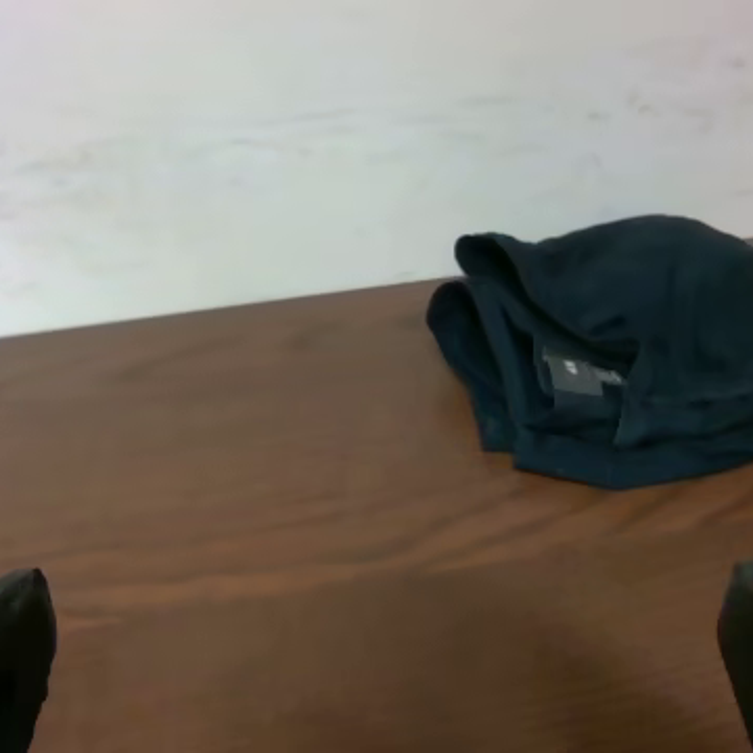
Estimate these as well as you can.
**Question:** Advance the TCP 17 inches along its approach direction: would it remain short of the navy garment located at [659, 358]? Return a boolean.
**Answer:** False

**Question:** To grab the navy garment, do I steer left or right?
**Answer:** Right.

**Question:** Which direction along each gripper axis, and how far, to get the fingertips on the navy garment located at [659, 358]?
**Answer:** Right 6.6 inches, down 3.6 inches, forward 12.1 inches.

